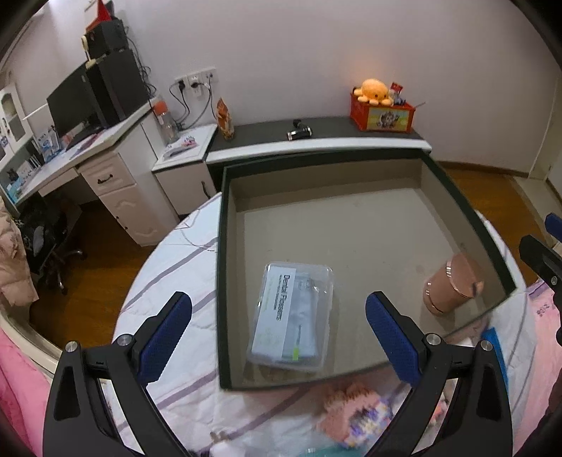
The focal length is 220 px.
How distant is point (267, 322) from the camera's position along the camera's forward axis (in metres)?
0.16

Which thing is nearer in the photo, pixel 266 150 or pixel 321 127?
pixel 266 150

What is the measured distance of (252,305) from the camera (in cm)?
19.8

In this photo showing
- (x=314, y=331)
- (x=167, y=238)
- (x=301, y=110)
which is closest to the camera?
(x=314, y=331)

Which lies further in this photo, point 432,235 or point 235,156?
point 235,156

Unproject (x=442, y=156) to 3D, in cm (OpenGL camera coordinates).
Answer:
(130.5, 58.7, -134.0)

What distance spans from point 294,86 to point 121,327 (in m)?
1.26

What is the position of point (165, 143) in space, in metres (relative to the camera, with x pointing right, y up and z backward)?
(-0.671, 0.496, -1.075)

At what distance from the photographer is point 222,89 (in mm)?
1006

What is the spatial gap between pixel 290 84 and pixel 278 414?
1.29 meters

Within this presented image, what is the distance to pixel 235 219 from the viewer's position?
0.863ft

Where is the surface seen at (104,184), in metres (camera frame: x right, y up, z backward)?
(-0.844, 0.217, -0.782)

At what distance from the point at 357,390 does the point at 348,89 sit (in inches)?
52.53

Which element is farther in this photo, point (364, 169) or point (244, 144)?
point (244, 144)

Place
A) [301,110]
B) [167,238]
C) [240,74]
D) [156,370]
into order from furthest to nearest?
[301,110]
[240,74]
[167,238]
[156,370]

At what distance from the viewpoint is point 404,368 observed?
61mm

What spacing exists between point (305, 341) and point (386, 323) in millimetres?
82

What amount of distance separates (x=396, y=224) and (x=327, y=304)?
0.14m

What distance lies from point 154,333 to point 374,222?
0.25 metres

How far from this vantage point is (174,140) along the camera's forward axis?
1.08 metres

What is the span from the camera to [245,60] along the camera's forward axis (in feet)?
2.91

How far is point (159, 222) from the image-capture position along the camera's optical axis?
104.1 centimetres

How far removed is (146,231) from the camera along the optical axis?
108.4cm
